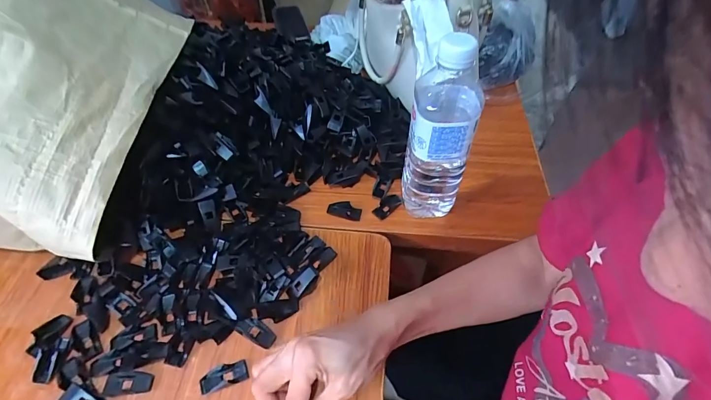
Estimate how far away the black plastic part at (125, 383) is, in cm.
33.8
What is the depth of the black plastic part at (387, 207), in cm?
46.8
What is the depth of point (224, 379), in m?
0.34
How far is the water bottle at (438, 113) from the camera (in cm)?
39.3
